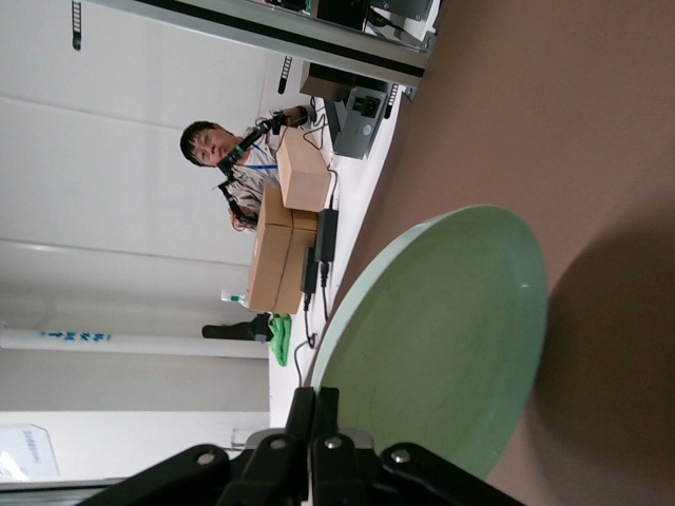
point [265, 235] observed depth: 939 millimetres
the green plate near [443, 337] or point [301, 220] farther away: point [301, 220]
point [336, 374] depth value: 167 millimetres
